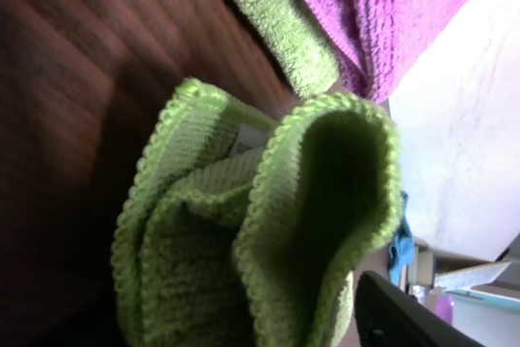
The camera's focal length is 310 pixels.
Needed: the hand-frame displacement taking the fingertips to the green cloth @ (252, 226). (Unit: millimeters)

Estimate: 1 mm right, 31 mm up and 13 mm back.

Should the end effector go left or right so it's aligned with the fabric @ (282, 19)?

Right, that's it.

What left-right shift would put the TCP in line with the purple cloth @ (380, 30) (millimeters)?

That's 51 mm right.

How much up or down, in tool terms, separates the jaws' aim from the purple cloth @ (380, 30) (millimeters)?

Just 69 mm up.

in gripper frame, up/down to the fabric @ (282, 19) (millimeters)?

Moving 73 mm up aligns it.

Tell me whether the jaws would still fall short of the fabric @ (282, 19) once pushed 130 mm along their axis.

no

